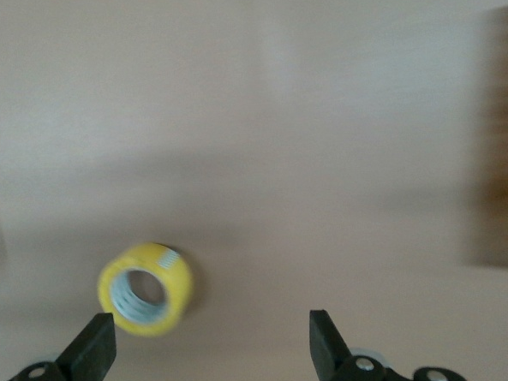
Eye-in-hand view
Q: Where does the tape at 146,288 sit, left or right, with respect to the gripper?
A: left
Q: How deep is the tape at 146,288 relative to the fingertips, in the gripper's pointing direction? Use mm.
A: 254
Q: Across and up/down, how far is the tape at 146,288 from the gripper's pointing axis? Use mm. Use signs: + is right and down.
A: (-103, 90)
